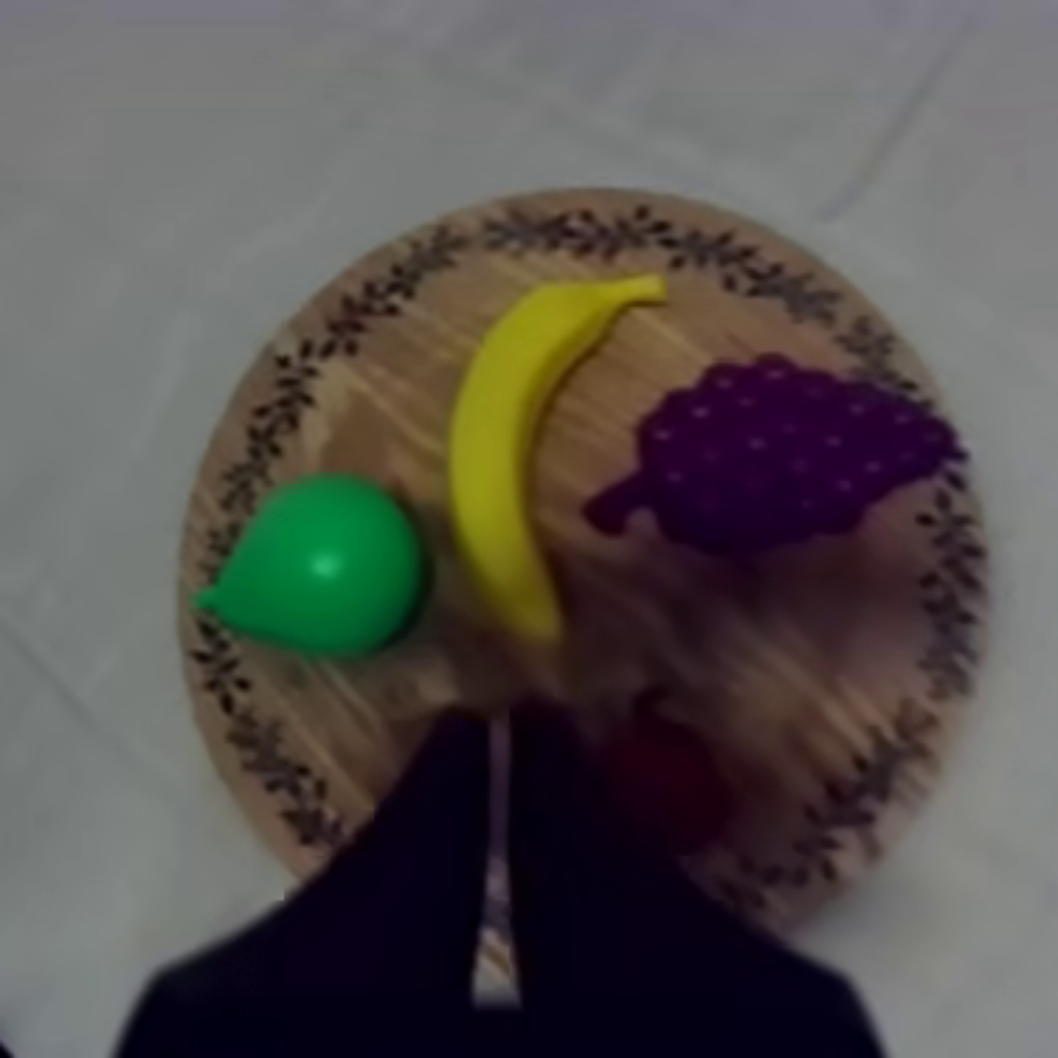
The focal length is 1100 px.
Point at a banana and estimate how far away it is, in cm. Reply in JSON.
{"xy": [552, 324], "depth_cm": 40.2}
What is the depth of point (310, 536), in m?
0.38
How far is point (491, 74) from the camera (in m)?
0.47
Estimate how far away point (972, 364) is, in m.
0.40
